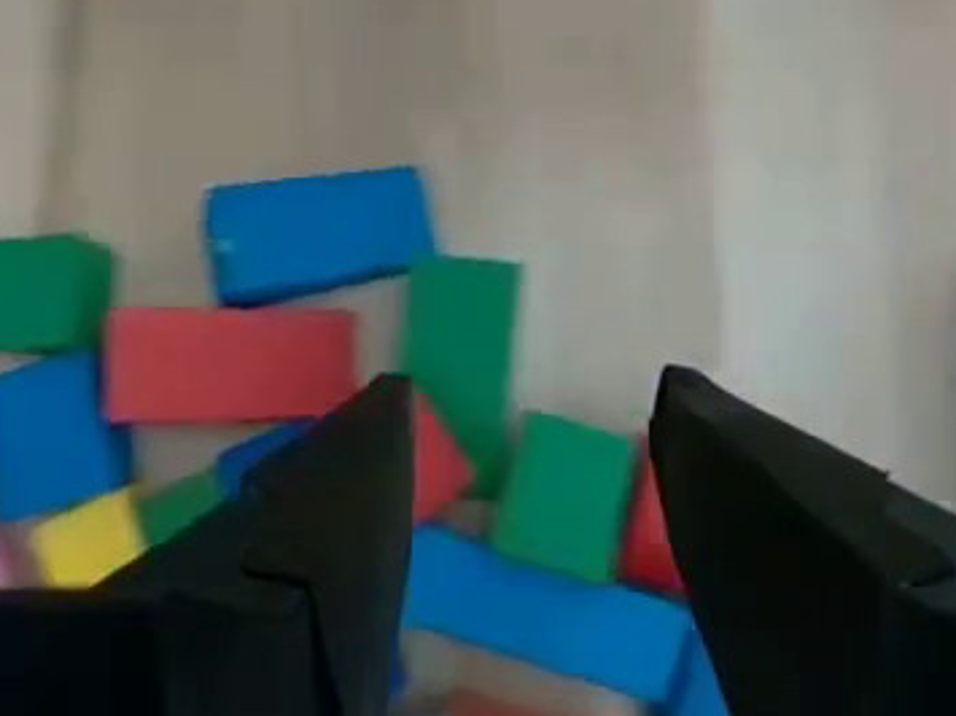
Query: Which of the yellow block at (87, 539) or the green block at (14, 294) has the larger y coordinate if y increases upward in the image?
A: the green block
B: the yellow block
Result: A
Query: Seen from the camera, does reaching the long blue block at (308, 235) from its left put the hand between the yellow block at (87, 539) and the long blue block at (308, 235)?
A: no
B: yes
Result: B
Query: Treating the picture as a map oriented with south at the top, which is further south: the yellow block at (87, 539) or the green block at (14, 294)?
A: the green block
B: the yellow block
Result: A
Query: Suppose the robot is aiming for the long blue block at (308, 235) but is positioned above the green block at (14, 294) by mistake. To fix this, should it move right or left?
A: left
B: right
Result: B
